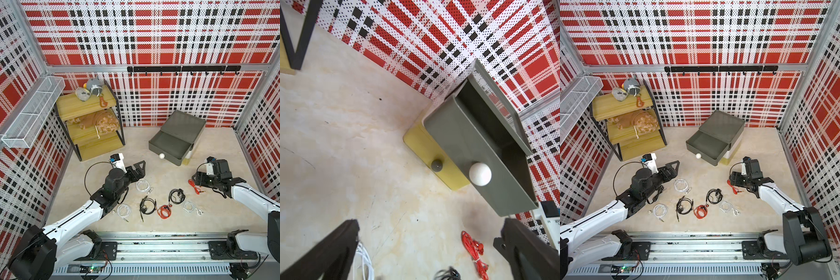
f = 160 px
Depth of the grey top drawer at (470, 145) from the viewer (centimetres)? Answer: Approx. 20.4cm.
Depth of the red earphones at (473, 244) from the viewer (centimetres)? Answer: Approx. 37.1cm.
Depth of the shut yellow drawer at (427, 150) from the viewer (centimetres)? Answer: Approx. 38.2cm.
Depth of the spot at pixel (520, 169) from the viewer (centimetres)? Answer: Approx. 29.0cm.
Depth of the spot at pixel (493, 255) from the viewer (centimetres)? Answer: Approx. 41.6cm.
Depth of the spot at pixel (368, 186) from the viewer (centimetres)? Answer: Approx. 28.5cm.
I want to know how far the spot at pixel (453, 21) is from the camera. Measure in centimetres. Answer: Approx. 43.8cm.
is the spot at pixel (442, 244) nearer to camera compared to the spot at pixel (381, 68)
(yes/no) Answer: Yes.
